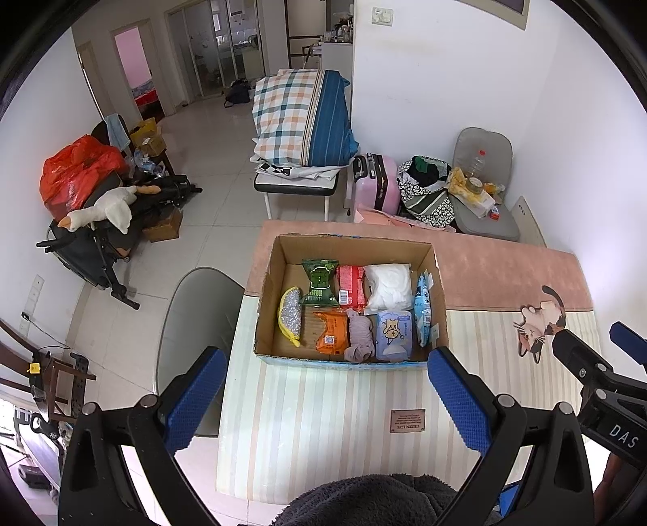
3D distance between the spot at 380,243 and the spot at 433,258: 4.5 inches.
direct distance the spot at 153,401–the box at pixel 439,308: 18.3 inches.
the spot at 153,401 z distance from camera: 2.6 inches.
